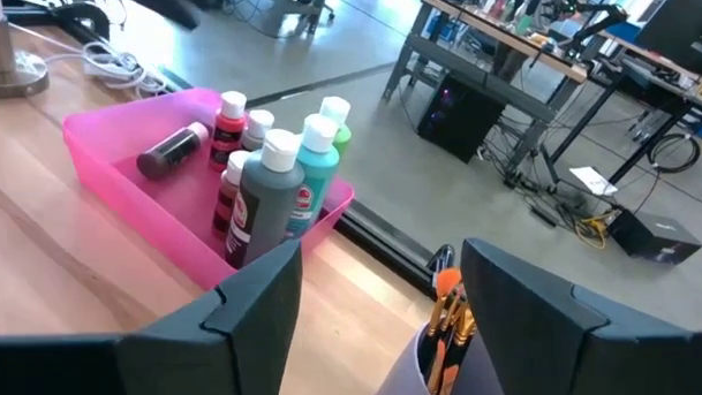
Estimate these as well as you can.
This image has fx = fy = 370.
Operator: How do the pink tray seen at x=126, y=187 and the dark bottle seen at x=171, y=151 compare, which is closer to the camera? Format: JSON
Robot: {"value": "pink tray"}
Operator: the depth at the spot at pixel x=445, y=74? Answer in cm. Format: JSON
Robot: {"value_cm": 262.0}
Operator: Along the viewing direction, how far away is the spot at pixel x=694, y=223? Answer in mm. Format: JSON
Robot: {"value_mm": 3321}
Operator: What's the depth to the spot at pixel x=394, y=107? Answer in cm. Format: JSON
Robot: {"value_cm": 302.9}
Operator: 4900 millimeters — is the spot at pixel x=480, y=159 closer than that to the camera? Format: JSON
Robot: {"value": true}
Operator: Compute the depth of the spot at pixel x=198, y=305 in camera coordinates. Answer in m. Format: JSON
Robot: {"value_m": 0.067}
